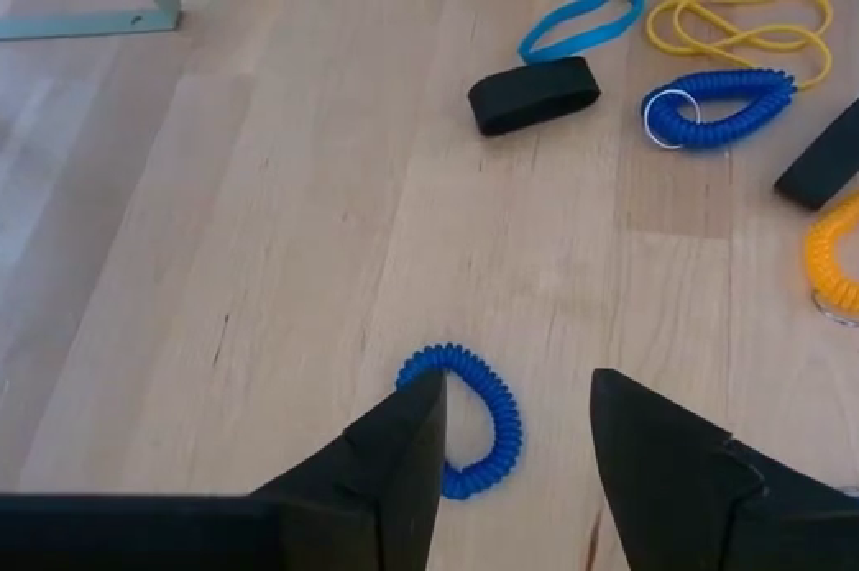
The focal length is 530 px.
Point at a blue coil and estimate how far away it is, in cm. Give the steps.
Pixel: (764, 87)
Endpoints: (649, 124), (796, 88)
Size in the image = √((796 - 649)² + (124 - 88)²) = 151 px
Physical size ≈ 6.1 cm
Depth = focal length · physical size / size in the image = 530 · 6.1 / 151 = 21.4 cm
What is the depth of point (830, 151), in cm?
20.5
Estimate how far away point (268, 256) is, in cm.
24.2
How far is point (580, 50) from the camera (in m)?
0.25
